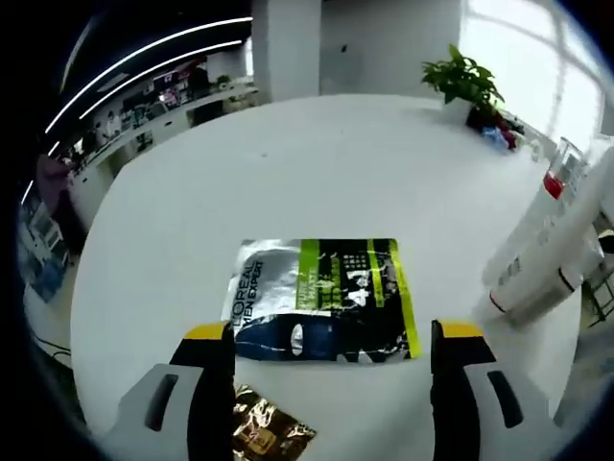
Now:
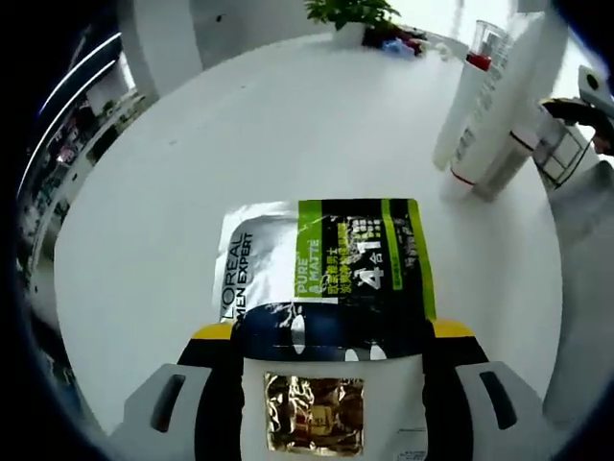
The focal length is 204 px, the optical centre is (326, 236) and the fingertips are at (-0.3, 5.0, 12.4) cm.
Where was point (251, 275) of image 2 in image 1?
[260, 292]
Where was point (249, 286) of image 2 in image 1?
[257, 301]
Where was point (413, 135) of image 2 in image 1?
[476, 239]
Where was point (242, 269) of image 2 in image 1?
[252, 287]
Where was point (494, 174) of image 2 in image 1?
[528, 306]
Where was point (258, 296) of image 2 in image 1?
[264, 309]
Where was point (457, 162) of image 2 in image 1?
[497, 287]
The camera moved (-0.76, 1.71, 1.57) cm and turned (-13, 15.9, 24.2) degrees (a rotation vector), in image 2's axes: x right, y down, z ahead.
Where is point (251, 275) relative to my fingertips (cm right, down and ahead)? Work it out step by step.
Same point in image 1: (260, 292)
Lens distortion: too large to triangulate
Depth ≈ 13.7 cm
Right of the camera ≈ -5.3 cm
Down from the camera ≈ 2.7 cm
From the fingertips = (right, down, depth) - fingertips = (-5.3, 2.7, 13.7) - (-0.3, 5.0, 12.4) = (-5.0, -2.3, 1.3) cm
Would closing now pinch that exact spot? no
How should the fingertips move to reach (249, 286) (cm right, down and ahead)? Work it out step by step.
Same point in image 1: (257, 301)
Lens distortion: too large to triangulate
Depth ≈ 13.3 cm
Right of the camera ≈ -5.4 cm
Down from the camera ≈ 3.5 cm
From the fingertips = (right, down, depth) - fingertips = (-5.4, 3.5, 13.3) - (-0.3, 5.0, 12.4) = (-5.1, -1.5, 0.9) cm
Would closing now pinch that exact spot? no
